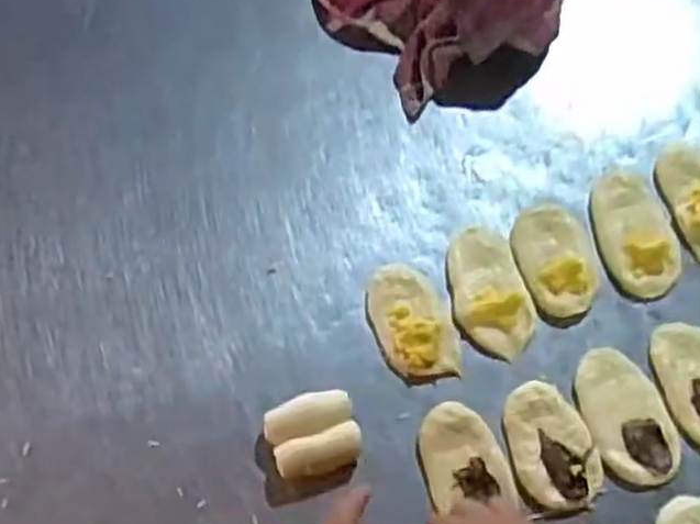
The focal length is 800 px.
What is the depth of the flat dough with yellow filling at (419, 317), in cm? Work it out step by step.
Endpoints: (391, 265), (434, 381)
True size: about 9.2 cm
Size in pixels = sqrt((434 - 391)^2 + (381 - 265)^2) = 124 px
Distance = focal length * true size / size in pixels = 800 * 9.2 / 124 = 59.4 cm
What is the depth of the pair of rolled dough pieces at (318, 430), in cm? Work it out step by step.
Endpoints: (264, 441), (353, 406)
True size: about 6.7 cm
Size in pixels = sqrt((353 - 264)^2 + (441 - 406)^2) = 96 px
Distance = focal length * true size / size in pixels = 800 * 6.7 / 96 = 55.8 cm
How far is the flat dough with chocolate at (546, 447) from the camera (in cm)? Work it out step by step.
Endpoints: (531, 380), (572, 512)
True size: about 9.6 cm
Size in pixels = sqrt((572 - 531)^2 + (512 - 380)^2) = 138 px
Distance = focal length * true size / size in pixels = 800 * 9.6 / 138 = 55.7 cm
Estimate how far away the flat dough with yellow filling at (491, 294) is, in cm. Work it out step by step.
Endpoints: (461, 232), (513, 359)
True size: about 10.3 cm
Size in pixels = sqrt((513 - 461)^2 + (359 - 232)^2) = 137 px
Distance = focal length * true size / size in pixels = 800 * 10.3 / 137 = 60.1 cm
